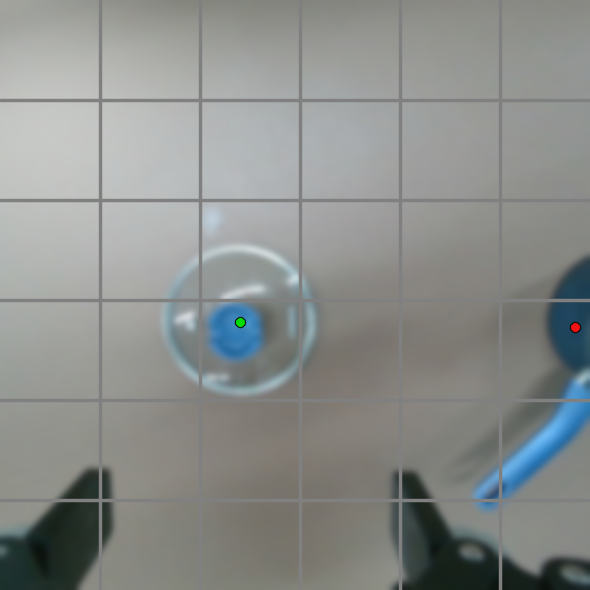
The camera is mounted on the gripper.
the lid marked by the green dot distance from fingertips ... 335 mm
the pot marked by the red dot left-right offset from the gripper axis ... right 310 mm
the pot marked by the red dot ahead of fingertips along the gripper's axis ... 326 mm
